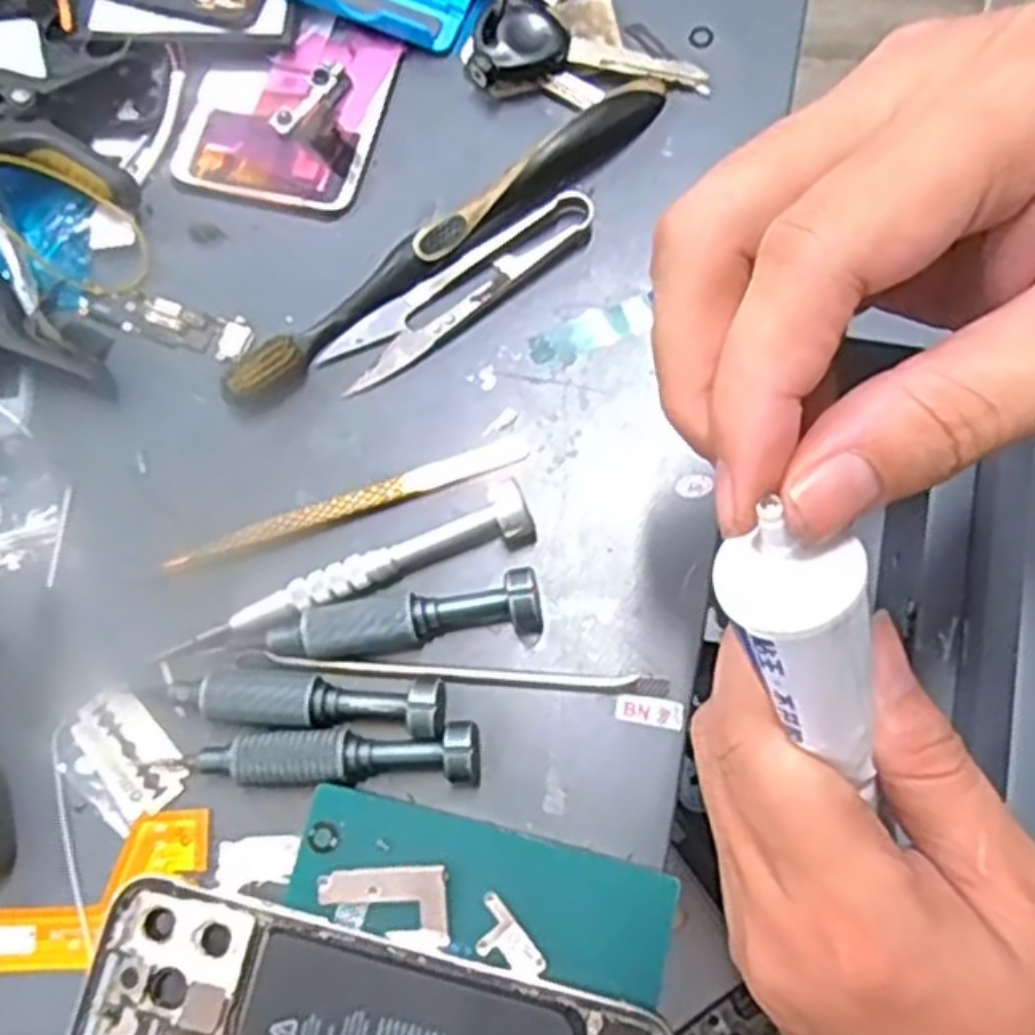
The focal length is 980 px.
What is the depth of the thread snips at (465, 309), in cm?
33.2
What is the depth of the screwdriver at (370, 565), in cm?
30.3
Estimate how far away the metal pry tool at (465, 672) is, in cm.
30.1
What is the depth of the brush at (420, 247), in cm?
33.5
